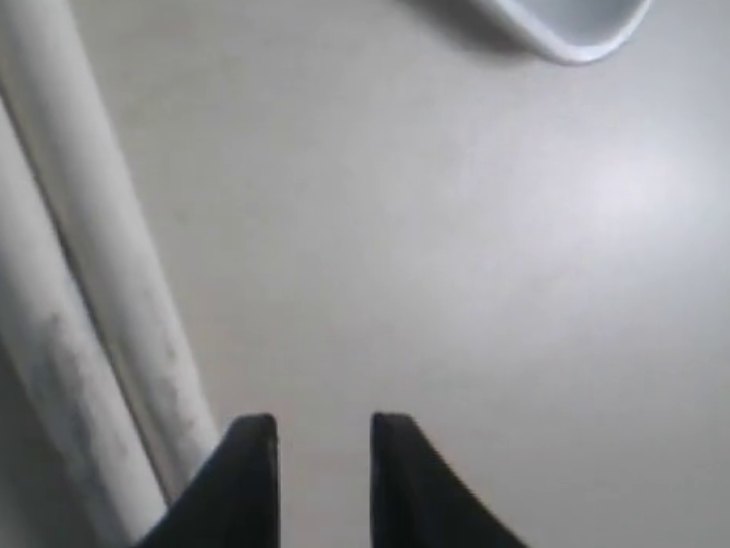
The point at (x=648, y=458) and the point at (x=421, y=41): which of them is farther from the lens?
The point at (x=648, y=458)
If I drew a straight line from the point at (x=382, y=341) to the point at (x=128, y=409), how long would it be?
About 2.4 inches
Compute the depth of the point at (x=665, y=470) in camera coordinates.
About 10.4 inches
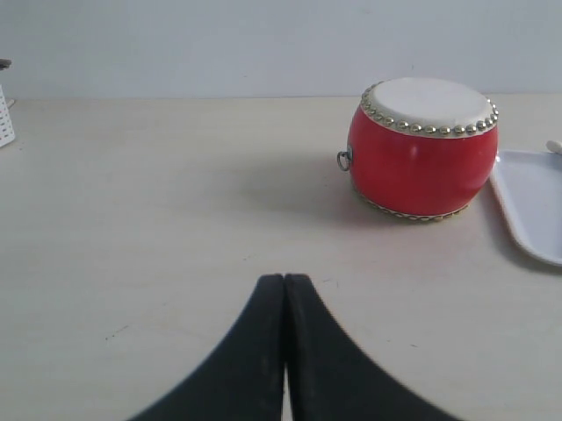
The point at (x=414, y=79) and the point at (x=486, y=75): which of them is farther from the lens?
The point at (x=486, y=75)
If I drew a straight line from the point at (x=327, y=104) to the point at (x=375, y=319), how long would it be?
About 15.1 inches
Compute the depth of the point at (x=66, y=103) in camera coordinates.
About 24.9 inches
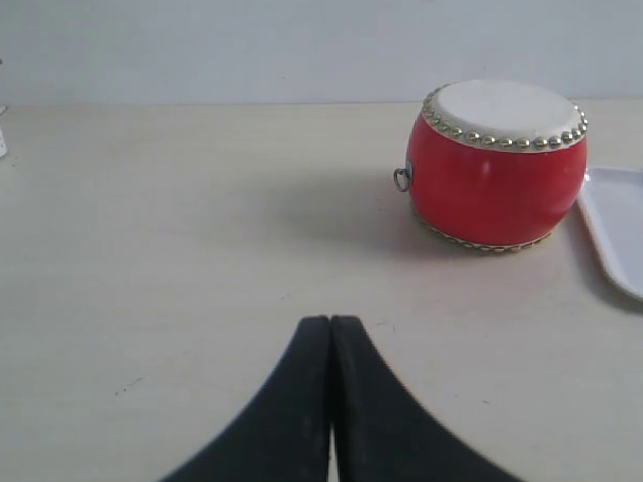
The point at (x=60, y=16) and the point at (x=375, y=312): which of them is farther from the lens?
The point at (x=60, y=16)
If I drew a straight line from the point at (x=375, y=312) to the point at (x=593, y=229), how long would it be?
About 8.1 inches
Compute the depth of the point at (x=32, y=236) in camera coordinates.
About 16.9 inches
